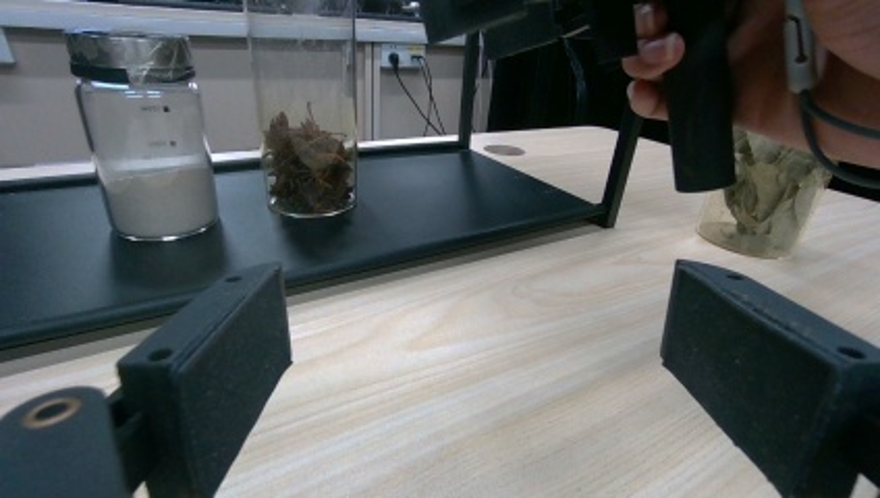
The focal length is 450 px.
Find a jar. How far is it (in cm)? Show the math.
Position in the image: (138, 100)
Edge pixels: (126, 32), (164, 240)
Size in the image = √((164 - 126)² + (240 - 32)²) = 211 px
Real size ≈ 10.7 cm
Depth = focal length · real size / size in the image = 450 · 10.7 / 211 = 22.8 cm
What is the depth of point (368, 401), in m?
0.173
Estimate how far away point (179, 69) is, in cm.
23.2
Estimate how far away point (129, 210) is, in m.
0.246
